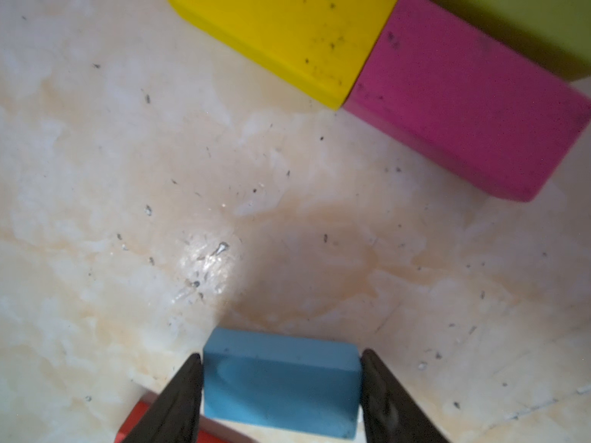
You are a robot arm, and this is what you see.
1. how far is the abutting yellow rectangular block at (286, 36) in front of gripper along the direction its pointing
2.3 cm
2. How far do I shift left or right to line up with the blue rectangular wooden block at (280, 387)?
0.2 cm right
3. In the wrist image, what vertical offset does the abutting yellow rectangular block at (286, 36) have from the end effector's pointing axis?
10.0 cm up
